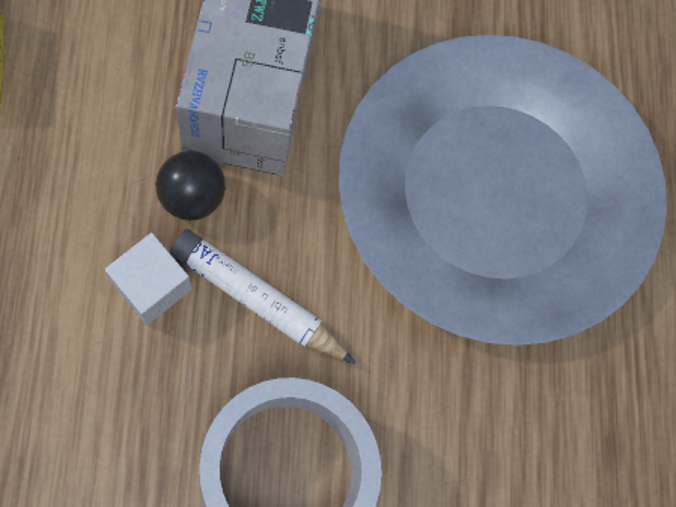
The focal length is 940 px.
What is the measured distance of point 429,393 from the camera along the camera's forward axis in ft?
1.87

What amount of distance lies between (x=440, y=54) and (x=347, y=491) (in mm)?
280

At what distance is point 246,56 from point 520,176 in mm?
196

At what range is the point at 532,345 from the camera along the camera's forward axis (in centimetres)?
58.5

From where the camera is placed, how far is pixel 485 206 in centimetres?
60.1

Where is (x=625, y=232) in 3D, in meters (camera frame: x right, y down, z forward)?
(0.176, -0.013, 0.597)

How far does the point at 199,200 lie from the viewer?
0.55m

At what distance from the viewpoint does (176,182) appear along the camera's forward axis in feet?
1.79

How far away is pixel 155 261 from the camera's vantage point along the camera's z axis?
53.7 centimetres

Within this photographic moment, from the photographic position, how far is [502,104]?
621 millimetres

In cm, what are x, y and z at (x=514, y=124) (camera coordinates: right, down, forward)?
(11.3, -8.4, 61.8)

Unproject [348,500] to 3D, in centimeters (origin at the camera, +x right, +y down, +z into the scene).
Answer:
(0.5, 13.9, 53.6)

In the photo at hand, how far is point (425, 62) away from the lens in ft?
2.00

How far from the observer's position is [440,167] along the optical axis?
605mm
